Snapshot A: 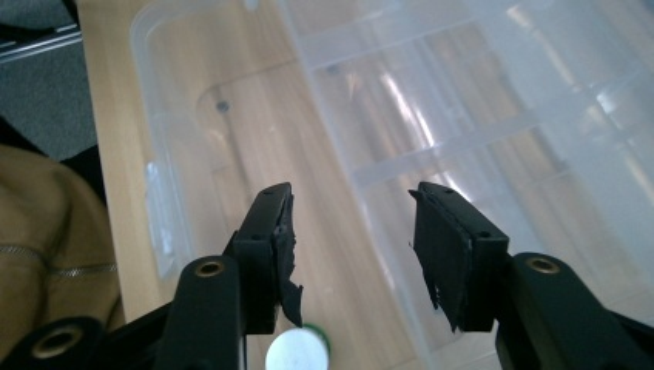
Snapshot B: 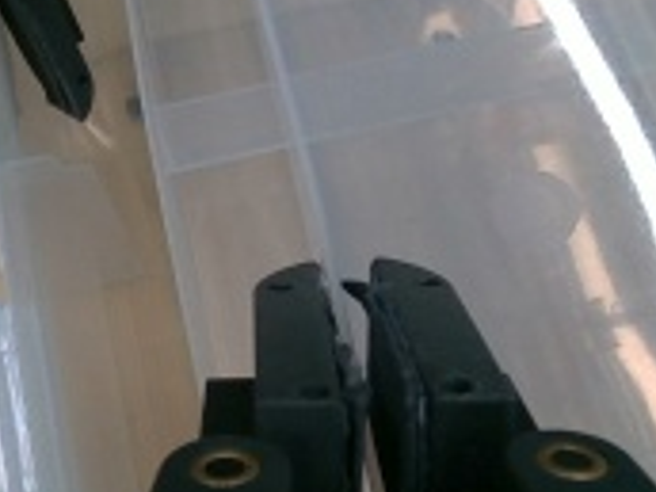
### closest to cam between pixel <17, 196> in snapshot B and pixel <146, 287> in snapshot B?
Pixel <17, 196> in snapshot B.

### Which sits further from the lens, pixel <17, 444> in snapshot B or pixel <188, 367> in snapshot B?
Pixel <188, 367> in snapshot B.

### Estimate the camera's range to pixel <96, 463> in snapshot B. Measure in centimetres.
Approximately 26.8 cm.

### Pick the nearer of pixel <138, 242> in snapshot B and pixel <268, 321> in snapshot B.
Pixel <268, 321> in snapshot B.

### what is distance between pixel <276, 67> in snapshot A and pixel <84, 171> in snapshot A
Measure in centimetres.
Approximately 28.3 cm.

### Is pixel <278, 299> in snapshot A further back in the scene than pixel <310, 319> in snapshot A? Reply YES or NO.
NO.

